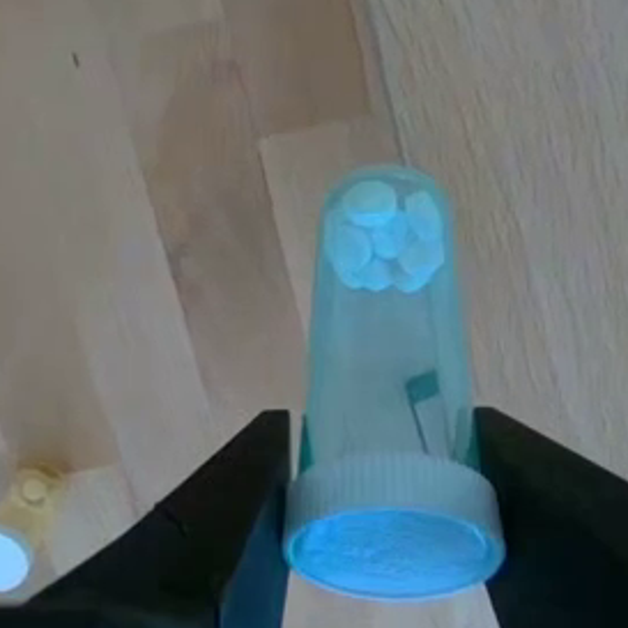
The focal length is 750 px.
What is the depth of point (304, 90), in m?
0.29
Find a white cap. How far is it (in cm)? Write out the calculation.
Pixel: (394, 511)
Endpoints: (286, 526), (498, 526)
Size in pixels = 498 - 286 = 212 px
Actual size ≈ 2.4 cm
Depth = focal length * actual size / size in pixels = 750 * 2.4 / 212 = 8.5 cm
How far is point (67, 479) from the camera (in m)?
0.34
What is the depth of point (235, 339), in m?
0.32
